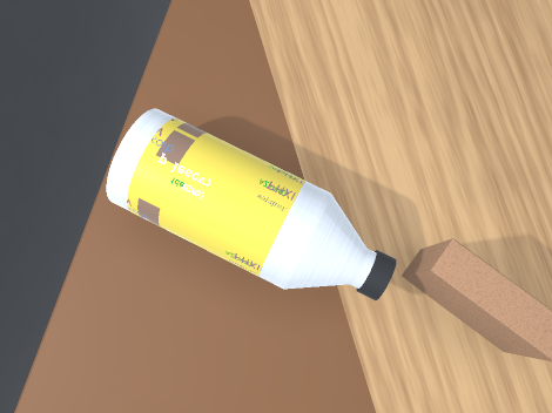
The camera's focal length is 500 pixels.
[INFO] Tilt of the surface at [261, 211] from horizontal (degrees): 3°
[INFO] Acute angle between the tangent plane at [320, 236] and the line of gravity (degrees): 59°
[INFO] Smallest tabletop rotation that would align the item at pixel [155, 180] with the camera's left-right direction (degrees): 26°
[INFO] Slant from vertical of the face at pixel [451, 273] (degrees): 89°
